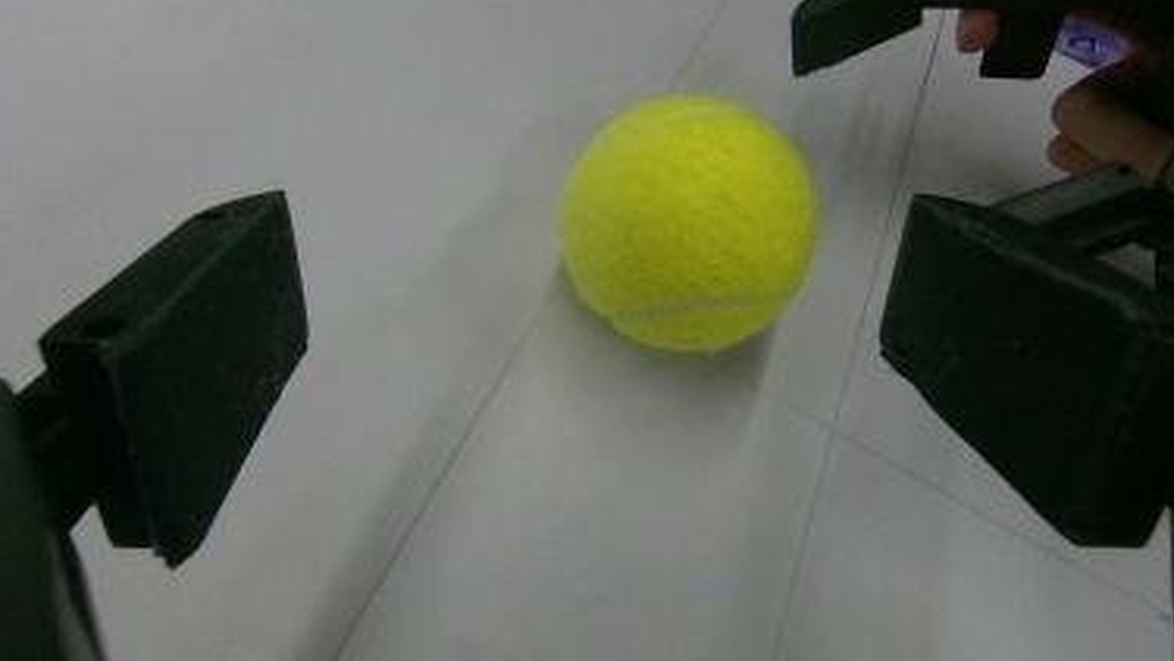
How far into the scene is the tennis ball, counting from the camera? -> 15.3 cm
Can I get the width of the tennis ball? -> 6.2 cm
